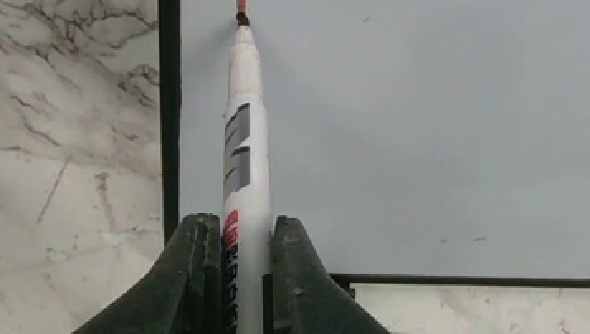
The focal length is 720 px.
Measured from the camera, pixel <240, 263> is 13.3 cm away.
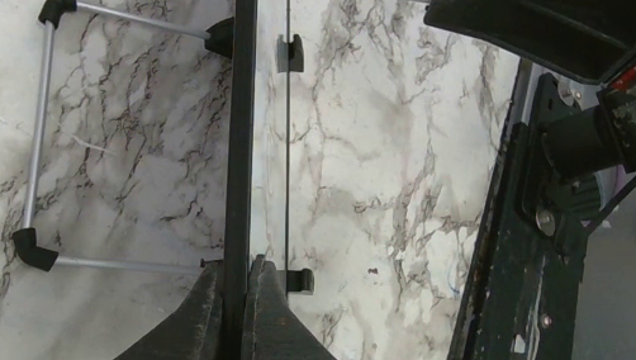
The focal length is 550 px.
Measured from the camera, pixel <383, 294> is 40.5 cm away.
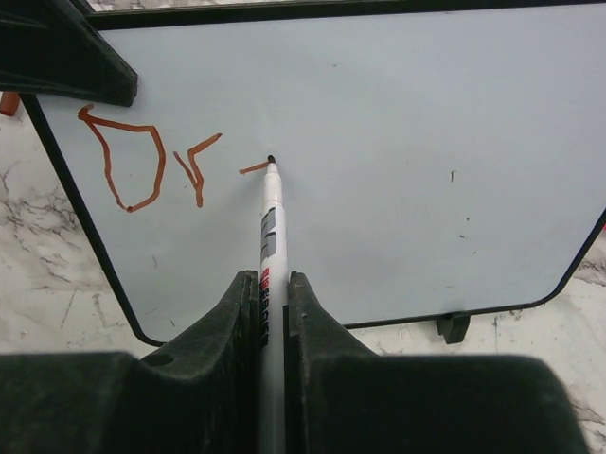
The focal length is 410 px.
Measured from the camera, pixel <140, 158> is 19.3 cm away.
